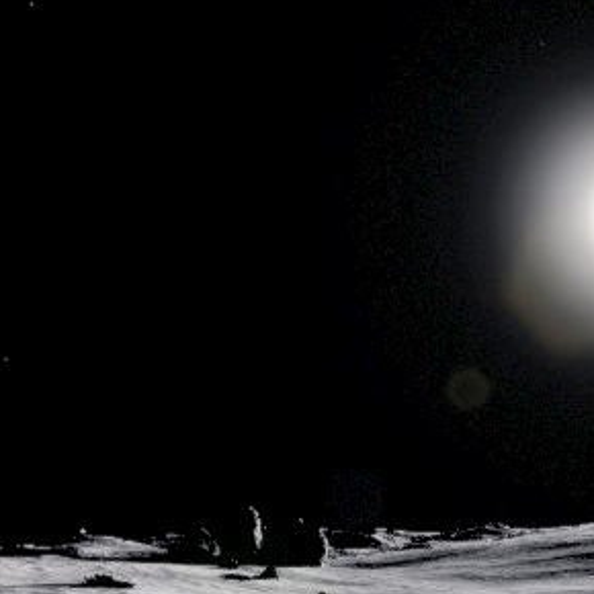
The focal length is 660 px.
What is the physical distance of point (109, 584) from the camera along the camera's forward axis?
38.5 metres

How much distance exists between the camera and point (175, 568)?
5802cm

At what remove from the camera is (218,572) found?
2292 inches

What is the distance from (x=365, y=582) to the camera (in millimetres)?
64043

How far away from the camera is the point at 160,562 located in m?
64.3

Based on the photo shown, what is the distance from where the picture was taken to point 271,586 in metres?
50.1
